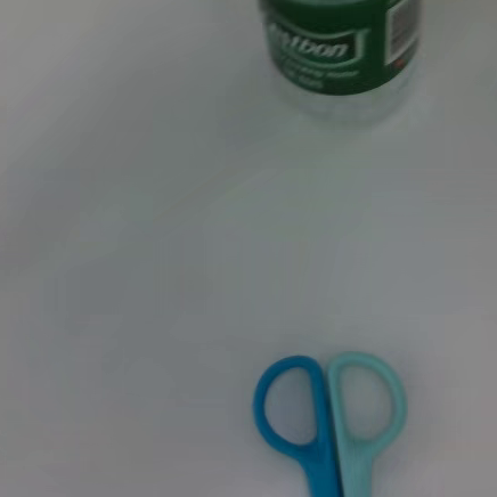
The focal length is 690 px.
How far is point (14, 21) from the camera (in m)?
0.344
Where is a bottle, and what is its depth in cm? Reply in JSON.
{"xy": [341, 9], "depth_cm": 21.6}
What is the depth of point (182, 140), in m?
0.301
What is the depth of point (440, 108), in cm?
28.5
